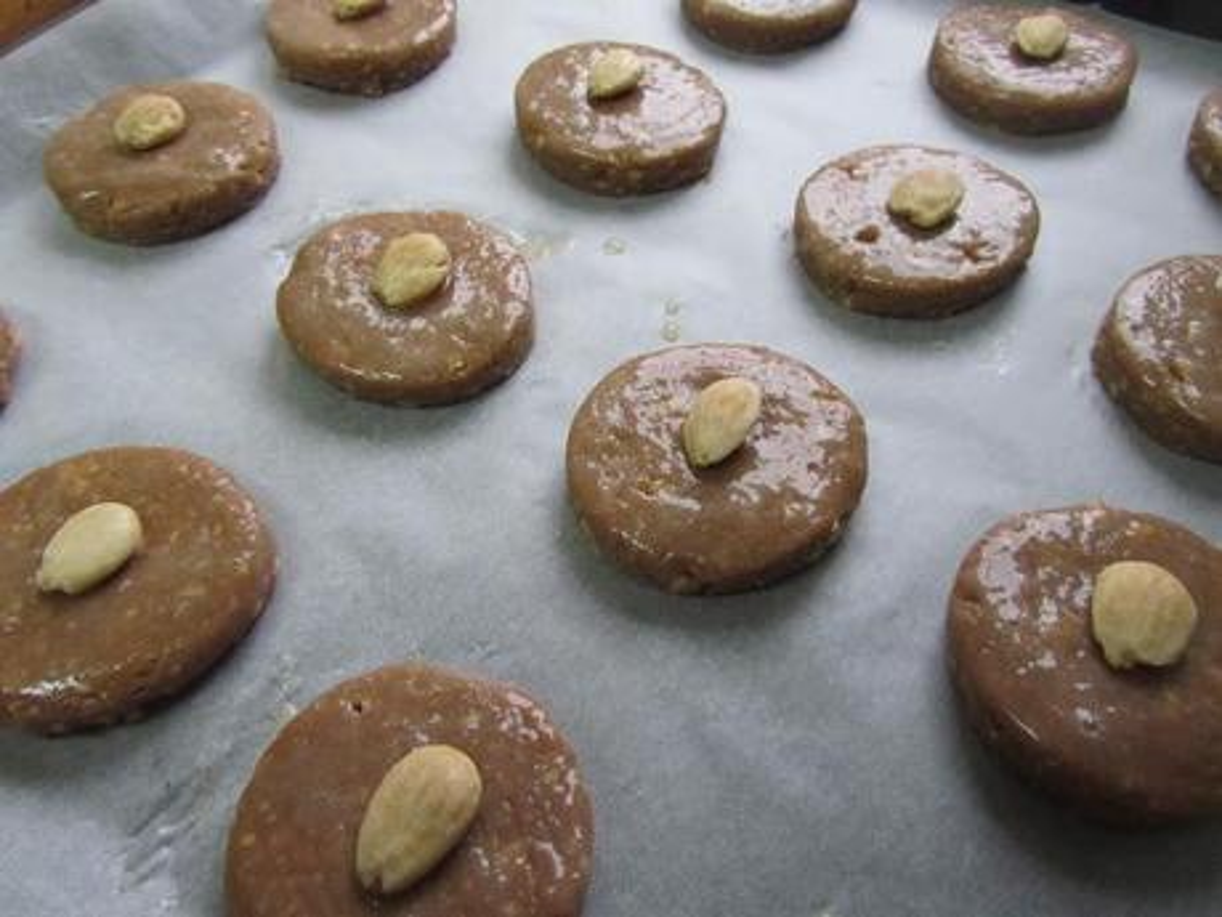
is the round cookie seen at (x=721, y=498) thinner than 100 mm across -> Yes.
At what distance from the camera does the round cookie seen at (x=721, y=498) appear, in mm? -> 294 mm.
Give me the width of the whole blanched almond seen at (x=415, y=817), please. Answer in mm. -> 14 mm.
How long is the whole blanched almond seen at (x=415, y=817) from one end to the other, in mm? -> 23 mm.
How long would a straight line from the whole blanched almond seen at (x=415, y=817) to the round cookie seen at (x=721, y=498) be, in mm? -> 75 mm.
